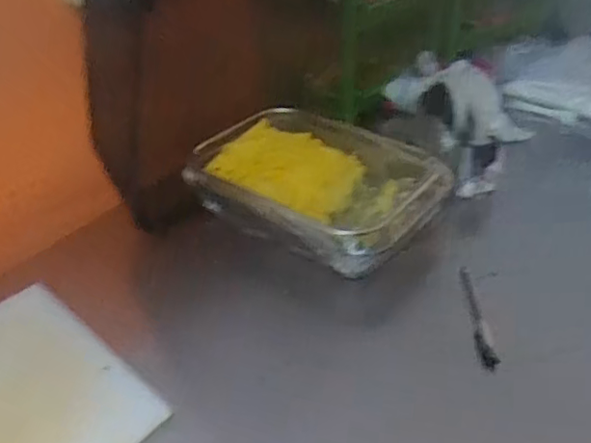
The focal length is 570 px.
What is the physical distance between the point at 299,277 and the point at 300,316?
5.8 centimetres

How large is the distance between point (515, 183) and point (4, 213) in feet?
2.290

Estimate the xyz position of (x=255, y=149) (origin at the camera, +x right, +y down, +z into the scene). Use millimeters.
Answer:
(-53, -96, 768)

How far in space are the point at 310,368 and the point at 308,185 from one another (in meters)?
0.246

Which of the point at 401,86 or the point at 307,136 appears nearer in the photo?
the point at 307,136

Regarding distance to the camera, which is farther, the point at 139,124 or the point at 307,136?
the point at 139,124

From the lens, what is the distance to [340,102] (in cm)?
97.3

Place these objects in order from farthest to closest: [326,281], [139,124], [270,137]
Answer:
[139,124] > [270,137] > [326,281]

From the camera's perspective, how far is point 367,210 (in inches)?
29.39

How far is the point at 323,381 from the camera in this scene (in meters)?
0.776

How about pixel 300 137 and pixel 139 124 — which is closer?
pixel 300 137

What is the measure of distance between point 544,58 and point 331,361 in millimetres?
716

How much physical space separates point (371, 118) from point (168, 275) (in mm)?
456

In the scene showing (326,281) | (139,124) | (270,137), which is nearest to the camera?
(326,281)

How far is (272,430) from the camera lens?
791mm

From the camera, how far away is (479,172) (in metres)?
0.797

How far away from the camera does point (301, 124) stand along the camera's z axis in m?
0.839

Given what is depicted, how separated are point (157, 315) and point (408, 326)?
0.330 metres

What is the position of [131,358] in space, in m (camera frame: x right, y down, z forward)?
(-0.223, 0.187, 0.772)

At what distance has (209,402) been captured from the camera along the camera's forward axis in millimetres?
791

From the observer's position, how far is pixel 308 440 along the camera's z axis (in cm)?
78.8

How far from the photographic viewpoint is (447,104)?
2.653 ft

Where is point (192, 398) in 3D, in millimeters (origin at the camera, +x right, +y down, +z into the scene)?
(-143, 245, 789)
